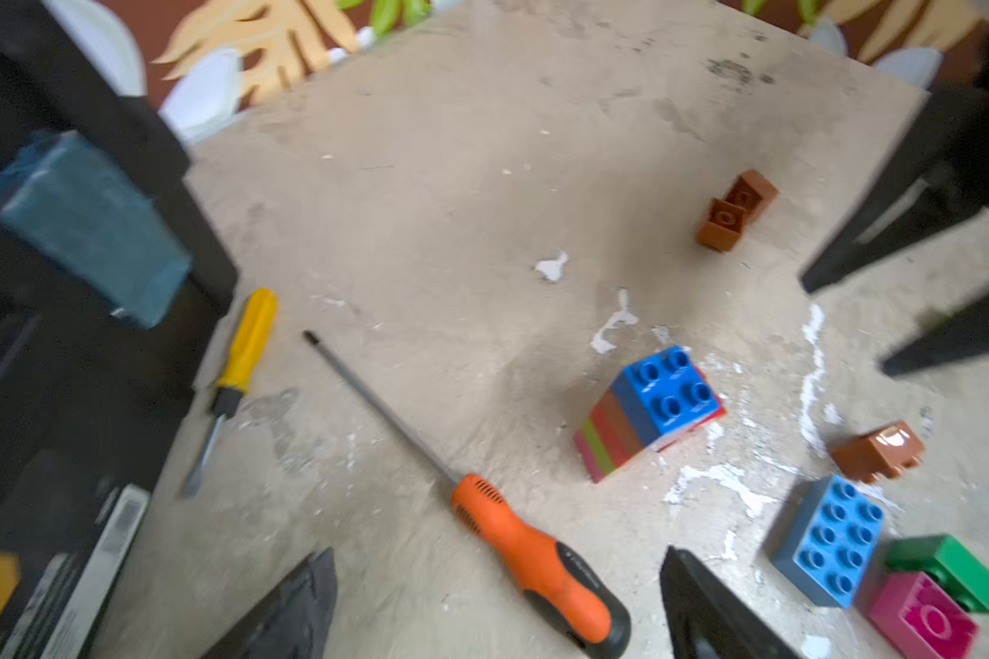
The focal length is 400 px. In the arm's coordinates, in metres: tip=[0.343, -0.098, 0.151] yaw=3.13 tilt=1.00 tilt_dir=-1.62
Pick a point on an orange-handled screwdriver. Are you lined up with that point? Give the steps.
Orange-handled screwdriver: pixel (542, 579)
Spot straight below the gripper: (491, 587)
Gap right in the picture ≈ 0.025 m
Gap up in the picture ≈ 0.002 m
Picture right, in the arm's axes = (cos(yaw), sin(yaw)) = (cos(3.13), sin(3.13)) = (-1.000, 0.012)
Picture up, in the arm's axes = (-sin(yaw), cos(yaw)) = (-0.012, -1.000)
Move = gap right × picture right + gap up × picture up = 0.025 × (-1.000, 0.012) + 0.002 × (-0.012, -1.000) = (-0.025, -0.002) m
Goal = tip + move = (0.343, -0.098) + (-0.025, -0.002) = (0.318, -0.100) m
Distance to move = √((-0.025)² + (-0.002)²) = 0.025 m
Lined up (within 0.02 m)? 0.025 ≥ 0.02, so no
